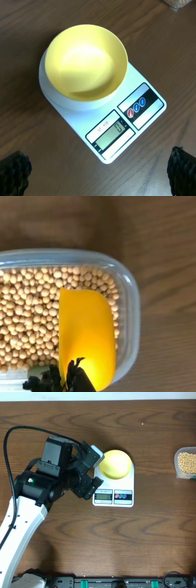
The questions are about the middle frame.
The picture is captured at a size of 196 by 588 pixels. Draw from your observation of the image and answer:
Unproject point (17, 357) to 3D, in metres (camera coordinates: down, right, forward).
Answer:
(0.058, -0.074, 0.224)

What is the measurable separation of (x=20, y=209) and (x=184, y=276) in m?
0.196

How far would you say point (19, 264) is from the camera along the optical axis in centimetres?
19.8

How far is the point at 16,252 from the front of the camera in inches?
7.72

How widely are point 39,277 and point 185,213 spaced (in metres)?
0.179

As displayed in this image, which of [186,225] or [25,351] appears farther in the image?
[186,225]

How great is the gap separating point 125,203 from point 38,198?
92 millimetres

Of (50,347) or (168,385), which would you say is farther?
(168,385)

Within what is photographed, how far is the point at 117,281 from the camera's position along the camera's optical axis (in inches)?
8.86

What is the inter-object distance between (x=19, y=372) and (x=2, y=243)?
13.1 cm

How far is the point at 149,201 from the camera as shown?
28.5 centimetres

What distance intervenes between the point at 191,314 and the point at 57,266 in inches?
6.90

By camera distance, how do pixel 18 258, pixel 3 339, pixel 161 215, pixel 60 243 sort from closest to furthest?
pixel 18 258, pixel 3 339, pixel 60 243, pixel 161 215

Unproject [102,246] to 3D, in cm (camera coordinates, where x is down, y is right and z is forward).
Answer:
(-5.1, 0.4, 27.9)

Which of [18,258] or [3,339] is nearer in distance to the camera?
[18,258]

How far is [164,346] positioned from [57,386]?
0.251m

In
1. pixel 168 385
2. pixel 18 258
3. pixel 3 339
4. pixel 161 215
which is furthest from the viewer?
pixel 168 385

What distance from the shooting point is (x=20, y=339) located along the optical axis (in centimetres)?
22.3

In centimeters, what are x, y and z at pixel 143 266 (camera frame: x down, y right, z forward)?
(-3.1, 4.8, 29.4)

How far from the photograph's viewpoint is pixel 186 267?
1.006 feet

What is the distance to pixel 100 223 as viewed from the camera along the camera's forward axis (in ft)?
0.904

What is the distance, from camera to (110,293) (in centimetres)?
23.3

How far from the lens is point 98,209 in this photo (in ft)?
0.895
